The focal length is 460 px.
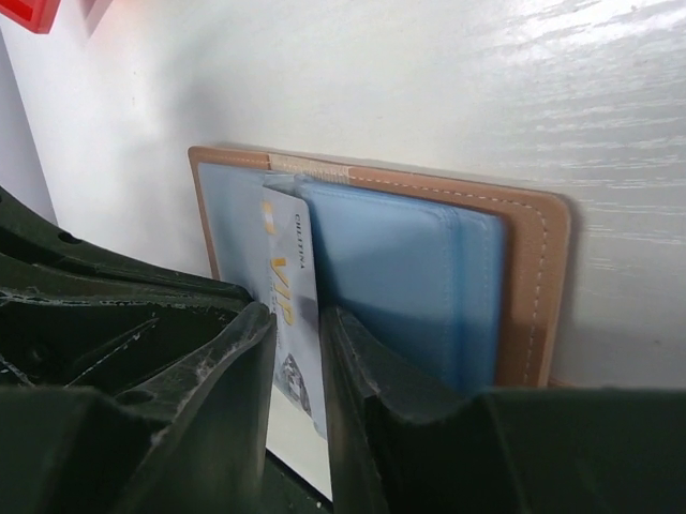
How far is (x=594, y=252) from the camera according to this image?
0.295ft

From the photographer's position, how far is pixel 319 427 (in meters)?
0.173

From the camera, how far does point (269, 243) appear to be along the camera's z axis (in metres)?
0.165

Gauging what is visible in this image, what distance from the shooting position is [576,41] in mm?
82

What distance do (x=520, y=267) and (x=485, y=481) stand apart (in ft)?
0.243

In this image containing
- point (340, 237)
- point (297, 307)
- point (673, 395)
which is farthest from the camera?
point (297, 307)

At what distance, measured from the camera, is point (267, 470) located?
0.816ft

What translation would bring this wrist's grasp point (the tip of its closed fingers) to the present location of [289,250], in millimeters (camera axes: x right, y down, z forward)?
(-3, -20, 5)

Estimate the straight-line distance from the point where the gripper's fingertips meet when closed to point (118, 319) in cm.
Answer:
7.3

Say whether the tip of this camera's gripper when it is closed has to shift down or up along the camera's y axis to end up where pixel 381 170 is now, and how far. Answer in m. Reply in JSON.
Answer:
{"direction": "up", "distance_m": 0.041}

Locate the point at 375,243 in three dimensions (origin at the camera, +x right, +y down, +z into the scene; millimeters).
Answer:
(8, -4, 126)

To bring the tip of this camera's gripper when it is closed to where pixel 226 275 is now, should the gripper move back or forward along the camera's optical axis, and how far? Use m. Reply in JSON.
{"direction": "forward", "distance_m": 0.053}

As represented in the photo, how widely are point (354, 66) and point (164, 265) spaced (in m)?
0.220

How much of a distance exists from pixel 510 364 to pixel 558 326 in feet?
0.049

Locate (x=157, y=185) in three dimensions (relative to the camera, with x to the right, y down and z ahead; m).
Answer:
(-0.111, -0.042, 0.266)

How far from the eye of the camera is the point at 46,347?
164 mm

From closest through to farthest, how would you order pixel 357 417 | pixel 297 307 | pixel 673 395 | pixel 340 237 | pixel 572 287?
pixel 673 395 < pixel 357 417 < pixel 572 287 < pixel 340 237 < pixel 297 307

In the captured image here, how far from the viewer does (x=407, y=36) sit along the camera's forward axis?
10.8 cm

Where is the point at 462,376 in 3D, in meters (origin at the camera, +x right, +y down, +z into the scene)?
(0.029, 0.030, 0.118)

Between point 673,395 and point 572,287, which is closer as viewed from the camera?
point 673,395

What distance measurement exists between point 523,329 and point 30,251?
0.172m

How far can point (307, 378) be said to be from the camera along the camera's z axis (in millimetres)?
170

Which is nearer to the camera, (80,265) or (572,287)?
(572,287)

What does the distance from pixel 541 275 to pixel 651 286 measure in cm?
1.9

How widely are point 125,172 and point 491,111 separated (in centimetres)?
27.9

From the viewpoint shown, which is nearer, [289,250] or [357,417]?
[357,417]

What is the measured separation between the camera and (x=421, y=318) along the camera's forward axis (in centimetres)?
12.1
